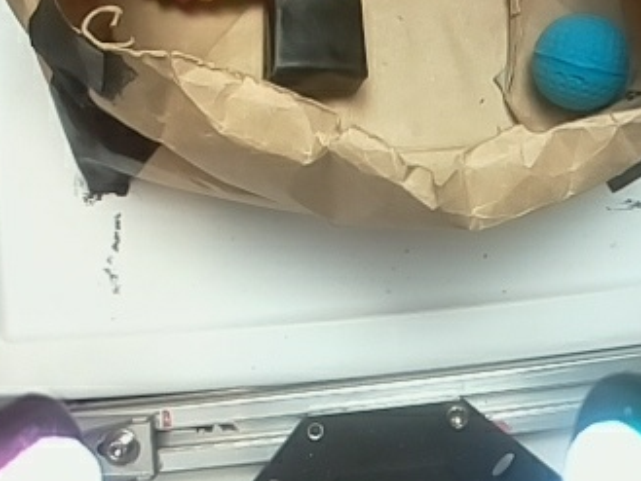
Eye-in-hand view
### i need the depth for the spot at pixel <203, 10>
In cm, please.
about 30.2 centimetres

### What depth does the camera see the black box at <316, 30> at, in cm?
about 27.8 centimetres

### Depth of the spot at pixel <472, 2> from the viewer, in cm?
about 30.3 centimetres

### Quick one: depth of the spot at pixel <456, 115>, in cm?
about 29.9 centimetres

